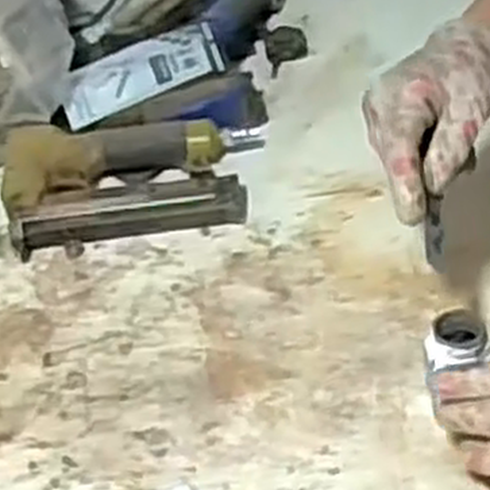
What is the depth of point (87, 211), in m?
0.798
